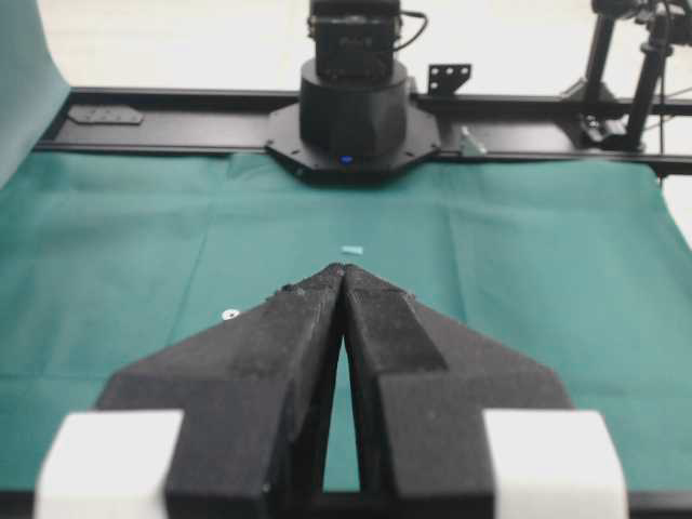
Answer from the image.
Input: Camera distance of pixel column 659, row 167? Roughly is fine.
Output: 63 cm
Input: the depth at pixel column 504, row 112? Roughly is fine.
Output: 70 cm
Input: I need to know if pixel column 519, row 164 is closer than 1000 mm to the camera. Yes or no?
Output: yes
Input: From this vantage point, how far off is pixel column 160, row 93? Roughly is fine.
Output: 71 cm
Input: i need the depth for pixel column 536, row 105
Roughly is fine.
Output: 70 cm
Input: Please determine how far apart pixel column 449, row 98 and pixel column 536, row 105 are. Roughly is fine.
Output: 9 cm
